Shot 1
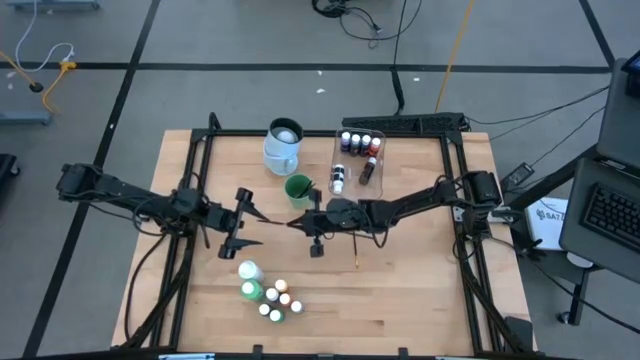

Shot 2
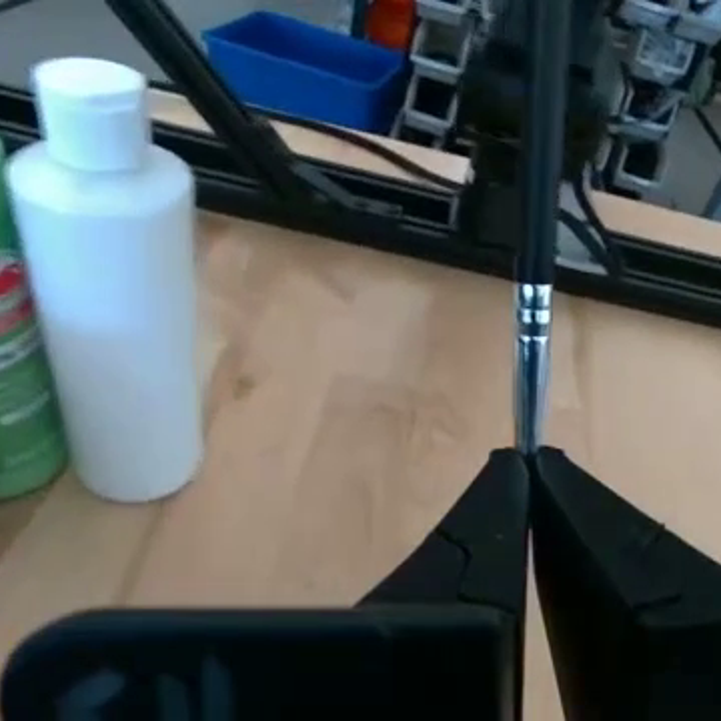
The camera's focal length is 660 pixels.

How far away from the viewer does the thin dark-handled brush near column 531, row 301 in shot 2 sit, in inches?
Approximately 4.3 inches.

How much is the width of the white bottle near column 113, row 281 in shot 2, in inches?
Somewhere near 1.9 inches.

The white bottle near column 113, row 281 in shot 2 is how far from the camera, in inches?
The white bottle near column 113, row 281 in shot 2 sits about 7.6 inches away.

